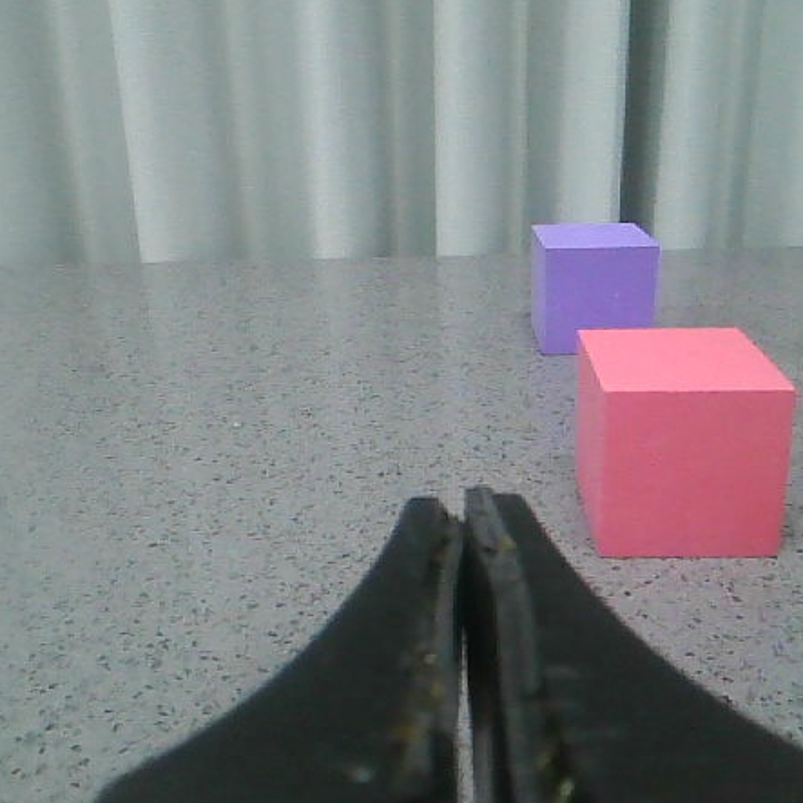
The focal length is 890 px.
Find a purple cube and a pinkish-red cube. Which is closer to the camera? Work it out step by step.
Purple cube: pixel (593, 270), depth ~ 46.6 cm
Pinkish-red cube: pixel (682, 410), depth ~ 27.7 cm
Compare the depths: 27.7 < 46.6
Closer: pinkish-red cube
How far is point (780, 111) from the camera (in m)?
0.689
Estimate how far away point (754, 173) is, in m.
0.707
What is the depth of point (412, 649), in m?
0.078
